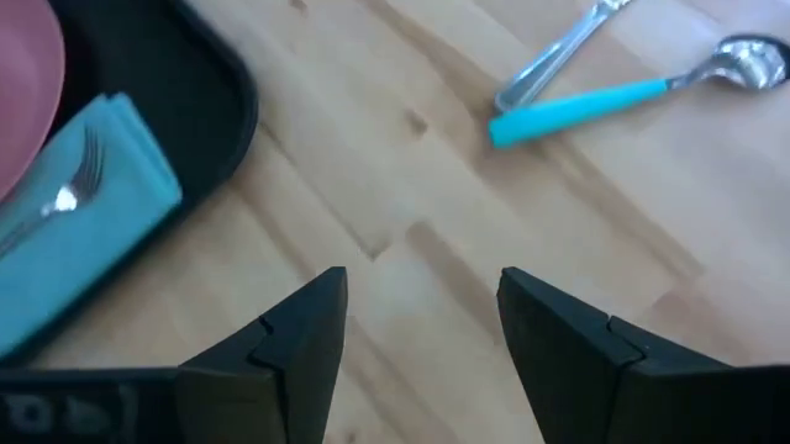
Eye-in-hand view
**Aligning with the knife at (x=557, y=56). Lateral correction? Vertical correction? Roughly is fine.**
10 cm to the right and 7 cm up

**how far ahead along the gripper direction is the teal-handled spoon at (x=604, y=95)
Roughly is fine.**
17 cm

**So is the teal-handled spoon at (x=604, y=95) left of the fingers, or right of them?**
right

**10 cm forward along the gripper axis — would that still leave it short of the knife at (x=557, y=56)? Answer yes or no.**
yes

